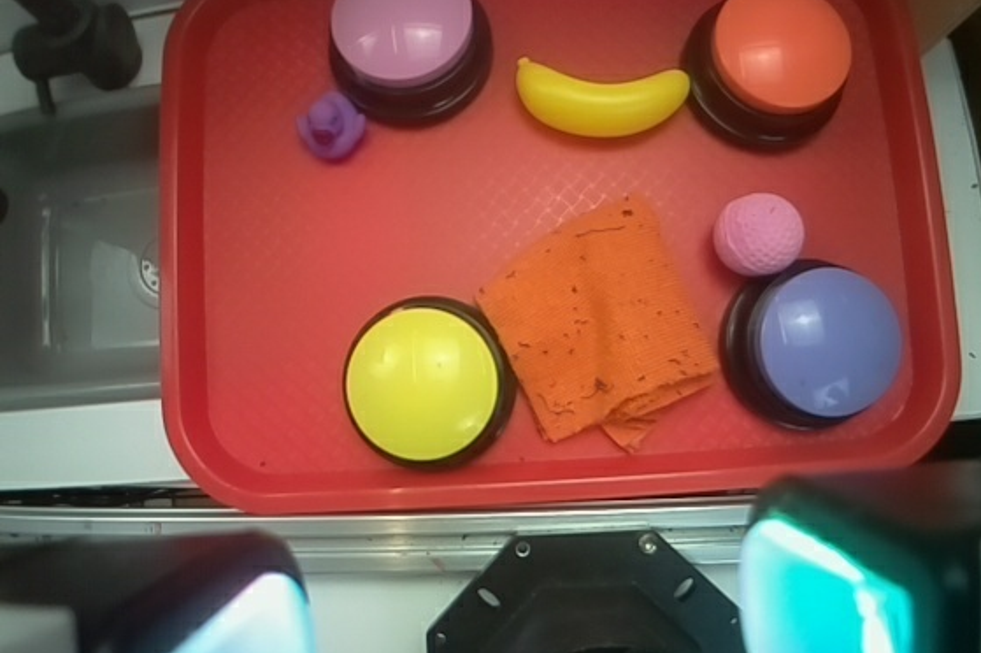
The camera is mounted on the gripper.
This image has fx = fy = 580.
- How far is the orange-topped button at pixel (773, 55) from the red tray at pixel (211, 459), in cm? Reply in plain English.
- My estimate is 34.5 cm.
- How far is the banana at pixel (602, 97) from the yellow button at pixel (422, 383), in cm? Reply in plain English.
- My estimate is 16.6 cm.
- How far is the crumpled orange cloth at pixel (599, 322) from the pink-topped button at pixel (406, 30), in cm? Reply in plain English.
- My estimate is 17.7 cm.
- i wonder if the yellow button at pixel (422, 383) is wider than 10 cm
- nope
